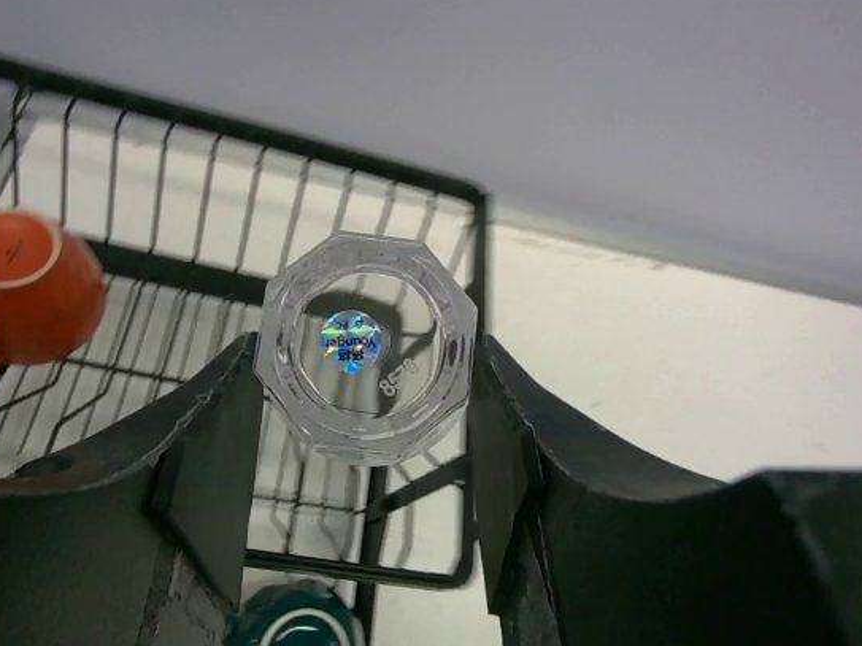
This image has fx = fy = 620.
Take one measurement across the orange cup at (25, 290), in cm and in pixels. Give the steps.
Actual size ≈ 6.8 cm
Edge pixels: (21, 363), (31, 211)
Apparent size = √((31 − 21)² + (363 − 211)²) = 152 px
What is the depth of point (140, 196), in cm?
55.0
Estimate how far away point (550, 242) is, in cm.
66.0
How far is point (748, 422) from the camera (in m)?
0.62
